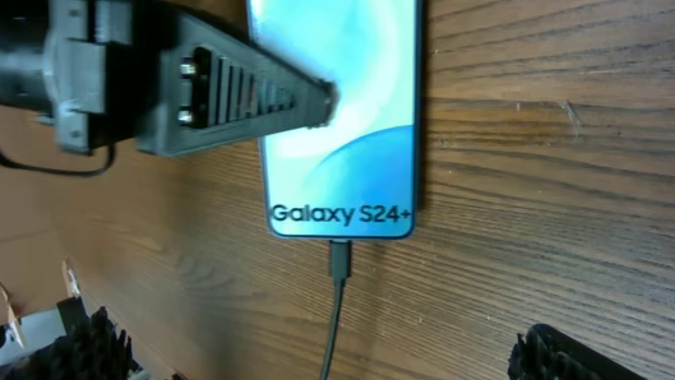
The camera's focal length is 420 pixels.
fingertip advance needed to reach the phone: 12.8 centimetres.
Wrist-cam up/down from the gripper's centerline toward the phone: Up.
